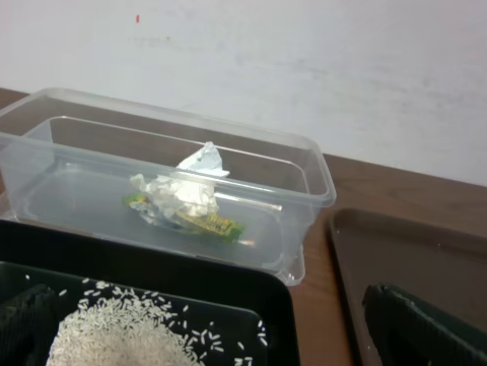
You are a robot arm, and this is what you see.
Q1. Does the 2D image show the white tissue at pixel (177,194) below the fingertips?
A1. no

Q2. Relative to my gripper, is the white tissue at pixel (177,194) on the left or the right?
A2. left

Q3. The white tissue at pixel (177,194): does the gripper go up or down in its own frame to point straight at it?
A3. down

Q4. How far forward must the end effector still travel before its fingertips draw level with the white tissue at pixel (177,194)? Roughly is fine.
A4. 18 centimetres

